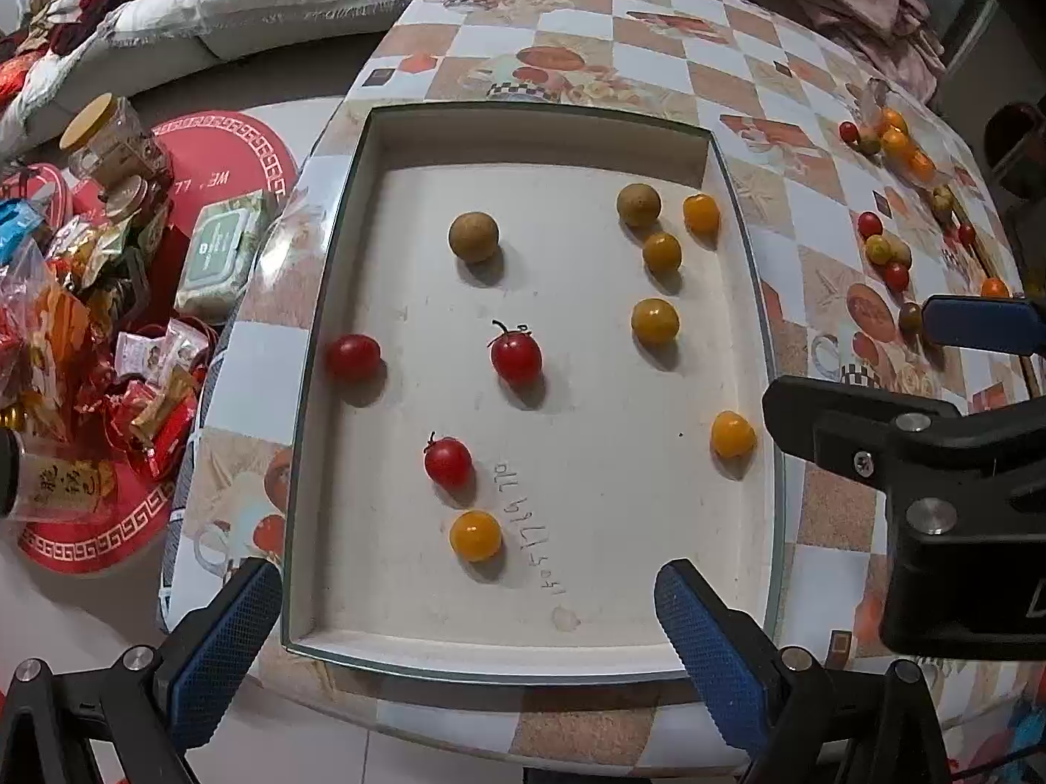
- If I drew a straight line from the tray at pixel x=616, y=474 to the yellow tomato at pixel x=477, y=537, how long would it be?
- 70 millimetres
- Range to the tray at pixel x=616, y=474?
- 199 millimetres
- Find the true width of the yellow tomato at pixel x=477, y=537.
- 21 millimetres
